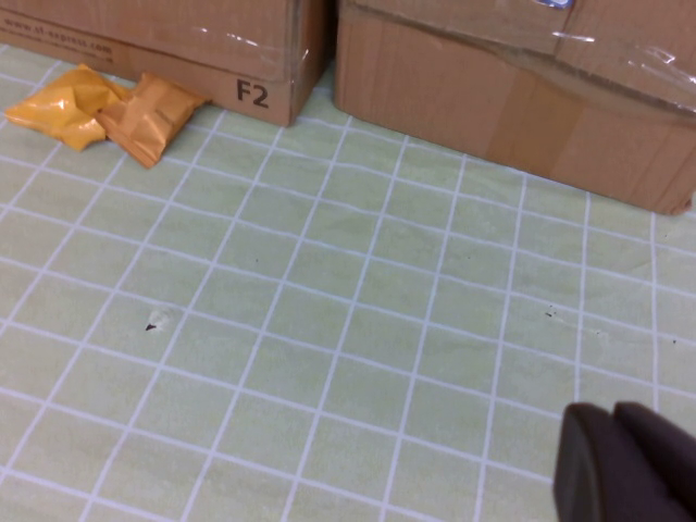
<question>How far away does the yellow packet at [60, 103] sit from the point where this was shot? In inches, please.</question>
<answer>Maybe 19.1 in.</answer>
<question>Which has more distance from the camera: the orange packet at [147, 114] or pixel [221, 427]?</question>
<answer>Probably the orange packet at [147, 114].</answer>
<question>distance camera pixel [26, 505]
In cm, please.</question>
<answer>It's 33.5 cm away.</answer>
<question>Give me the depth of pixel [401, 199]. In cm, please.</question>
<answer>49.4 cm or so.</answer>
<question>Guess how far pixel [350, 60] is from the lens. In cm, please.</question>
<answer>50.1 cm.</answer>
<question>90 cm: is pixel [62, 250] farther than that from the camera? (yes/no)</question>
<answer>no</answer>
